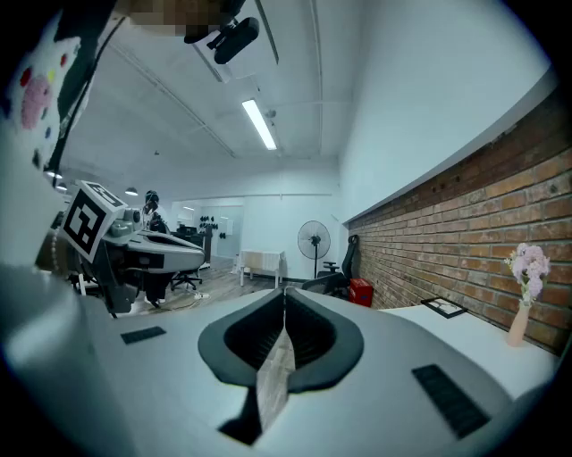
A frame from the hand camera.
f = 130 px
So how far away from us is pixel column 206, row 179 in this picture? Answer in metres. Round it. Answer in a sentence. Pixel column 206, row 179 is at a depth of 3.91m.
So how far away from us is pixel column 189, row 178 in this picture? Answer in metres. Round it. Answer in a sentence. Pixel column 189, row 178 is at a depth of 4.06m.
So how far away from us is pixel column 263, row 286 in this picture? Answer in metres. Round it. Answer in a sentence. Pixel column 263, row 286 is at a depth of 2.78m.
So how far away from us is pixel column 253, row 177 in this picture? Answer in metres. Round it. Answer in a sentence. Pixel column 253, row 177 is at a depth of 3.60m.
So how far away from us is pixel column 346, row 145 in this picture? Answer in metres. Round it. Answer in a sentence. Pixel column 346, row 145 is at a depth of 2.29m.
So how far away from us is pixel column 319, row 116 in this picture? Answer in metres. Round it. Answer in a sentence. Pixel column 319, row 116 is at a depth of 2.12m.
